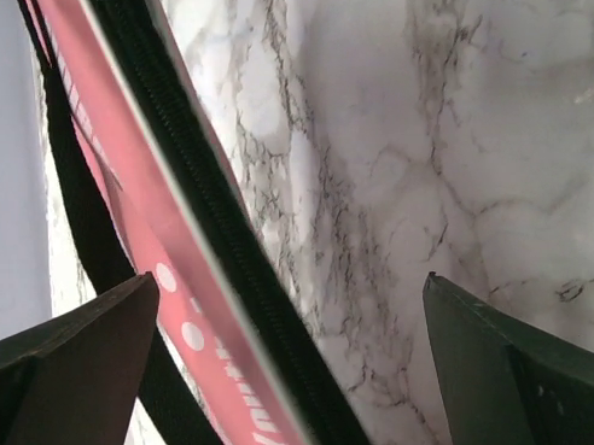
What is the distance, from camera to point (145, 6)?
0.12 metres

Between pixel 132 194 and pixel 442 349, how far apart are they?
0.311 feet

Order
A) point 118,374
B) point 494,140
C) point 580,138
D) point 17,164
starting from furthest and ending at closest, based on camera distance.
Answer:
point 17,164
point 494,140
point 580,138
point 118,374

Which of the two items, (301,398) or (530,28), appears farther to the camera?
(530,28)

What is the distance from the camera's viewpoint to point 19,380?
3.13 inches

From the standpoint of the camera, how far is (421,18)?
25.1 cm

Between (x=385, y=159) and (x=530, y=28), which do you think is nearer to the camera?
(x=530, y=28)

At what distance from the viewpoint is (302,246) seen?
1.074ft

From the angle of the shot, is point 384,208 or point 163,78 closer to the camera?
point 163,78

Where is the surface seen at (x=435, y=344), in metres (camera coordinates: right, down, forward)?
(0.040, 0.035, 0.135)

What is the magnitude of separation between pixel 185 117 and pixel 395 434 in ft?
0.84

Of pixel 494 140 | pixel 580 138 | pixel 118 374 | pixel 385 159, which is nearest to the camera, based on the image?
pixel 118 374

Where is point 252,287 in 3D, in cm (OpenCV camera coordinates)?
(-1.1, 1.6, 11.9)

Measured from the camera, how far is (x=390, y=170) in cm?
27.5

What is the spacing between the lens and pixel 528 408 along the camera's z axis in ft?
0.25

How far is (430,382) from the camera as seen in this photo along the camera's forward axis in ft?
0.90

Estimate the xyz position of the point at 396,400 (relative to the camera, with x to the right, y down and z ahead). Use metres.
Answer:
(0.062, 0.112, 0.293)

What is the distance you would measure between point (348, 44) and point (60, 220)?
0.44 metres

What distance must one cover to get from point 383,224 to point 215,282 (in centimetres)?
17.8

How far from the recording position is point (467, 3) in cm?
23.4

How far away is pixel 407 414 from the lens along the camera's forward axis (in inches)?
11.39

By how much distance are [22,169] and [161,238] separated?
1.846 feet

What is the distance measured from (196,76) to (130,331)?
0.29 m
